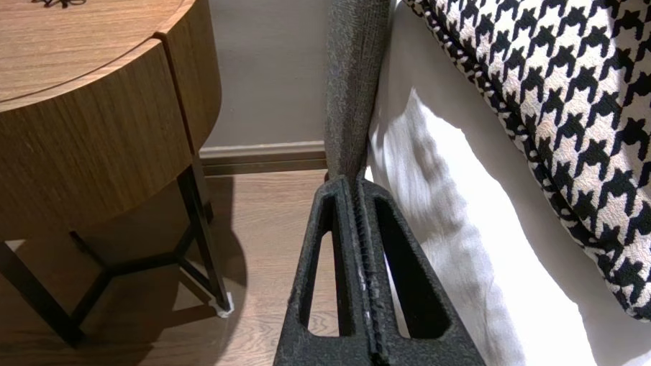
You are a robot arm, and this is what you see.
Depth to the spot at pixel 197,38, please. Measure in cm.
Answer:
47.6 cm
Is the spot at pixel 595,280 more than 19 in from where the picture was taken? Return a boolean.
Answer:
False
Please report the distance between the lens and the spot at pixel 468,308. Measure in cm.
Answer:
34.3 cm
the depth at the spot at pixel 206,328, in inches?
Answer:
33.9 in
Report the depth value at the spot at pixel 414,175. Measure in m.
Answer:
0.468 m
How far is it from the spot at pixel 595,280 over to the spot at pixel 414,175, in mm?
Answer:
212 mm
